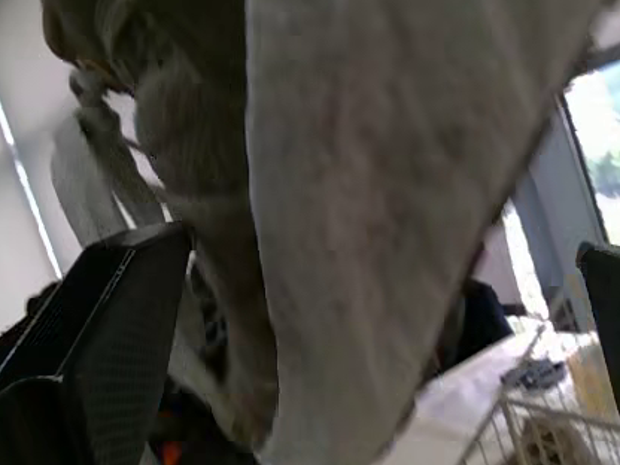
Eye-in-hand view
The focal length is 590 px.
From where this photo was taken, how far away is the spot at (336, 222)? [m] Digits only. 0.088
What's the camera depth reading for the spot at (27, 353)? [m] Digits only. 0.066
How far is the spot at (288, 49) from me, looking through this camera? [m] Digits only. 0.080
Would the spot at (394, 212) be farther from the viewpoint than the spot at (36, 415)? Yes.
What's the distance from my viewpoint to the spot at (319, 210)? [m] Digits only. 0.087
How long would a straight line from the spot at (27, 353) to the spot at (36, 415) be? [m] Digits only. 0.007
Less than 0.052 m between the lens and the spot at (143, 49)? No.
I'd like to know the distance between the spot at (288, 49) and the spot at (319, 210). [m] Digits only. 0.024
